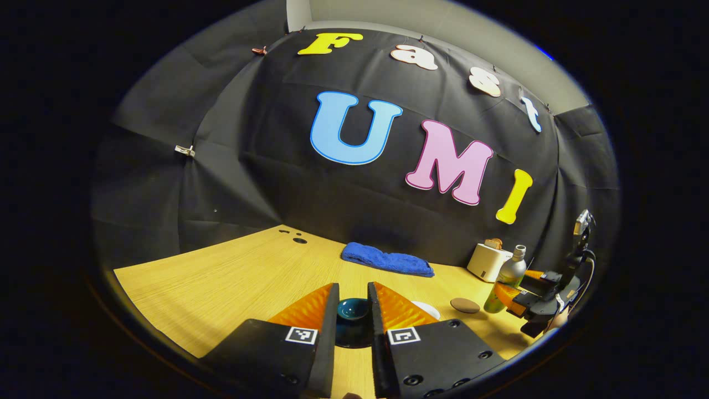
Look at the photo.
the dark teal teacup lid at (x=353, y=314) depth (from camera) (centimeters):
10.0
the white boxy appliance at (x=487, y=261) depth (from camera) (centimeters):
62.3
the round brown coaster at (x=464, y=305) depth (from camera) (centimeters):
35.4
